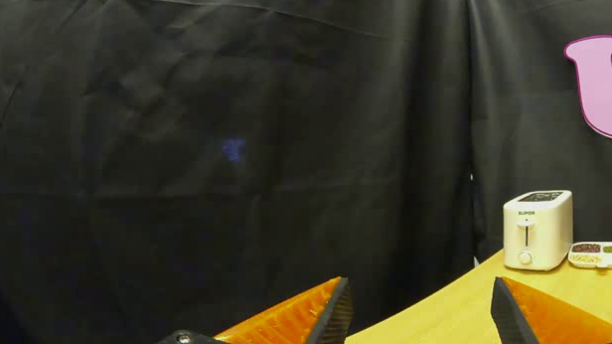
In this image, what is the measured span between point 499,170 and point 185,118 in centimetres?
75.1

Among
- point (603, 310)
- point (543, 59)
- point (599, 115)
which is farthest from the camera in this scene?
point (543, 59)

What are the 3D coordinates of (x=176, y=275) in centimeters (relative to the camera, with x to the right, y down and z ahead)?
(-22.2, 18.5, 46.1)

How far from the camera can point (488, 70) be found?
2.402ft

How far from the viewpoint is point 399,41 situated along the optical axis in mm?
658

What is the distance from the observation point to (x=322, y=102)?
0.575 m

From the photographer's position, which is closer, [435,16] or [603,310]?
[603,310]

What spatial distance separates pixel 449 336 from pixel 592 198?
0.548 meters

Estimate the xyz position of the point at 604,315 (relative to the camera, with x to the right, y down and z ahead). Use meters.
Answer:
(0.372, 0.251, 0.249)

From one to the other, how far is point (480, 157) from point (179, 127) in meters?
0.736

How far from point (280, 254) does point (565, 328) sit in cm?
50.2

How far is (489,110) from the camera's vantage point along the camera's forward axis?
739mm

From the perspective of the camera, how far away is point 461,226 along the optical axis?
774 millimetres

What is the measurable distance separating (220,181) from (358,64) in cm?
37.4

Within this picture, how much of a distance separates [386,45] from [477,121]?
1.191 feet

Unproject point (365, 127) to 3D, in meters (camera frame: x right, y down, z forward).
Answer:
(0.116, -0.100, 0.618)

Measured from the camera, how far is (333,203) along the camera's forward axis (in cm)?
58.7

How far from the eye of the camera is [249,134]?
0.516 m

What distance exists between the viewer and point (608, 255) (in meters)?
0.395

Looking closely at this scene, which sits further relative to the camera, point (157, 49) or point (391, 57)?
point (391, 57)

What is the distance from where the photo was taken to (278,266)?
0.539m

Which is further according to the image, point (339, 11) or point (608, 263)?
point (339, 11)

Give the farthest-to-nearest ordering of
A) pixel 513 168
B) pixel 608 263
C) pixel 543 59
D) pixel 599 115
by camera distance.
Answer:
pixel 513 168 > pixel 543 59 > pixel 599 115 > pixel 608 263
